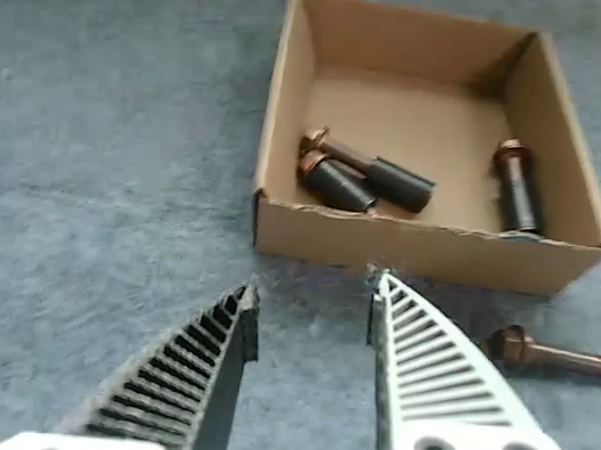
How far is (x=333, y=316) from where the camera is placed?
241 mm

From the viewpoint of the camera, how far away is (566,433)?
0.734 ft

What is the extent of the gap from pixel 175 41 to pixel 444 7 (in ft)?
0.665

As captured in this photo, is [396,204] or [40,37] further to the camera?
[40,37]

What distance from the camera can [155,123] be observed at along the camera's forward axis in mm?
292

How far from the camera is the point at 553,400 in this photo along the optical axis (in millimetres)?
231

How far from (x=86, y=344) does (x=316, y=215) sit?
0.113 m

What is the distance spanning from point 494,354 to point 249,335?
0.515ft

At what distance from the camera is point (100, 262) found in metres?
0.241

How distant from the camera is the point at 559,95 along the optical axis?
0.271 metres

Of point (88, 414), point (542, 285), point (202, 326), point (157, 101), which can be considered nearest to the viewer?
point (88, 414)

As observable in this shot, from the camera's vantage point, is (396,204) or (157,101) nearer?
(396,204)

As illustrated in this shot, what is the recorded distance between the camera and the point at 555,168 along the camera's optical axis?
26.6 centimetres

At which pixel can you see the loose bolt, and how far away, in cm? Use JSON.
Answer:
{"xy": [566, 357], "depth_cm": 23.3}

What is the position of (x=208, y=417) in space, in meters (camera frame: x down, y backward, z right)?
(0.034, -0.091, -0.016)

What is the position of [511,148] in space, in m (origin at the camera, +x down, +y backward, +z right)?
(-0.042, -0.287, 0.116)

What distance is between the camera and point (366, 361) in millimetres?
231
